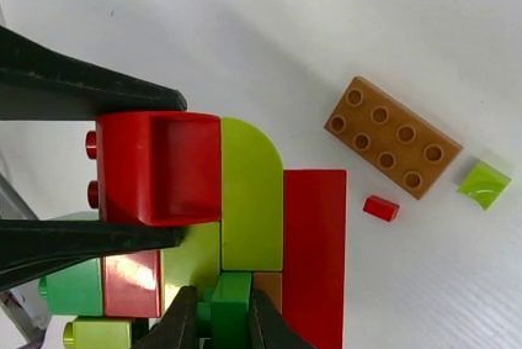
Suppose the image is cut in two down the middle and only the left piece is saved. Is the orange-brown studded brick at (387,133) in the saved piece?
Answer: no
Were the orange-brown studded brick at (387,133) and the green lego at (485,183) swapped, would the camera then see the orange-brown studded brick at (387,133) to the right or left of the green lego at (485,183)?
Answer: right
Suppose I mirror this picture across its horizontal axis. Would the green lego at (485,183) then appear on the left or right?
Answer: right
